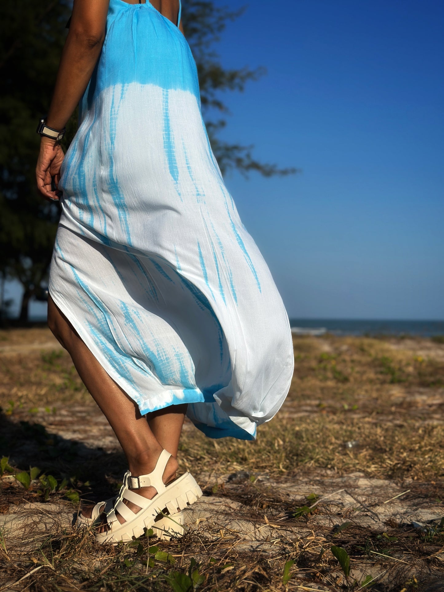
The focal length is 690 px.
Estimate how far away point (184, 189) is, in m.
1.503
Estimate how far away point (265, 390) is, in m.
1.555
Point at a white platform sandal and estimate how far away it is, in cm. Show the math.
Position in the image: (159, 526)
Endpoints: (79, 513), (183, 527)
Span in the image = sqrt((183 - 79)**2 + (527 - 513)**2) = 105 px
Physical span ~ 23.5 cm
Distance = focal length * physical span / span in the image = 690 * 23.5 / 105 = 154.4 cm
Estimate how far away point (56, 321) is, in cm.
163.5
